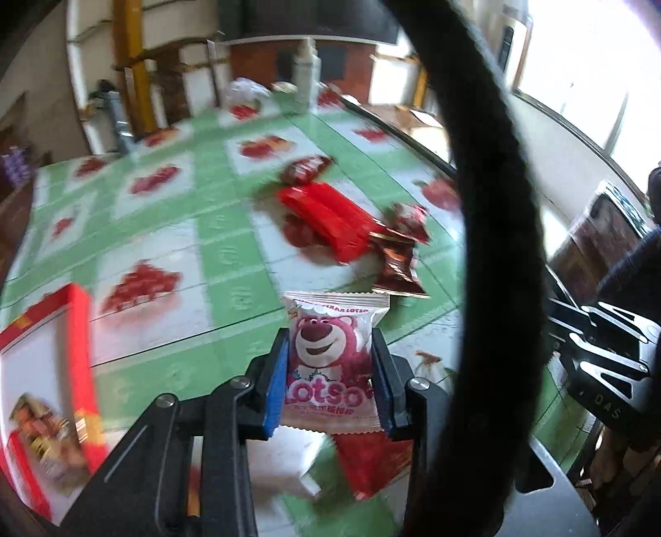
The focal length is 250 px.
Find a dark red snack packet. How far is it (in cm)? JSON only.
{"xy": [304, 170], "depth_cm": 26.6}
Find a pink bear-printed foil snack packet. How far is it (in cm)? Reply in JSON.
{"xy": [329, 396], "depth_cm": 9.8}
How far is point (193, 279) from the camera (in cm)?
20.5
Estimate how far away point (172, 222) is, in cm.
24.6
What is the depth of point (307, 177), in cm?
27.3
